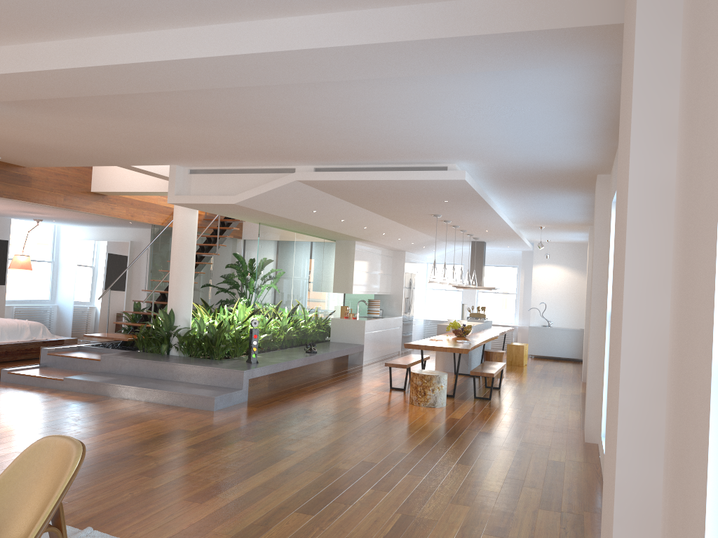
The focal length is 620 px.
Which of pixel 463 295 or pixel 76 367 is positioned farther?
pixel 463 295

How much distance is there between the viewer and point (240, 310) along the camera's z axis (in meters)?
9.23

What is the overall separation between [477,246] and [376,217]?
4.34m

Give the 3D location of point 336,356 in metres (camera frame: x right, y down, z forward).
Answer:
(-0.37, 1.42, 10.07)

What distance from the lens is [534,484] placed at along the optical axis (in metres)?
4.76

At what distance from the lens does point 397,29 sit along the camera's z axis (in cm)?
299

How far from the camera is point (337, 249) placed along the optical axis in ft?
38.1

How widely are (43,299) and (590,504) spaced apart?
469 inches

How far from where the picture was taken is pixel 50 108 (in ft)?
16.2

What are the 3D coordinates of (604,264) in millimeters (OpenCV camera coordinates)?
(2468, -46, 6261)

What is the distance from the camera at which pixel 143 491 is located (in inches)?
162

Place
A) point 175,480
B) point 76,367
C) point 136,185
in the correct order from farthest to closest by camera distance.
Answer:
1. point 136,185
2. point 76,367
3. point 175,480

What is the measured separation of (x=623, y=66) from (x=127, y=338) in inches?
303

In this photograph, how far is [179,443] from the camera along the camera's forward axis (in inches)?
210

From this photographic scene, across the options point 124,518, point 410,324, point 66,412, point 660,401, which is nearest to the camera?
point 660,401

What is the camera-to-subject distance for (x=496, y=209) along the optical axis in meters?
8.32

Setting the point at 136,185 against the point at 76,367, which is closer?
the point at 76,367

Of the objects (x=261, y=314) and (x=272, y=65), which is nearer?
(x=272, y=65)

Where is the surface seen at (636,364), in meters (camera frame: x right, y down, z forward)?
(0.81, 0.28, 1.81)

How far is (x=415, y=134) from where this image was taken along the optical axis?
5.10 metres

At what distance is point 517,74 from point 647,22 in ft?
5.79

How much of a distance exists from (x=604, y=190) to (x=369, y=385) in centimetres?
438

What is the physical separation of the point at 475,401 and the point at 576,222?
3.98 m
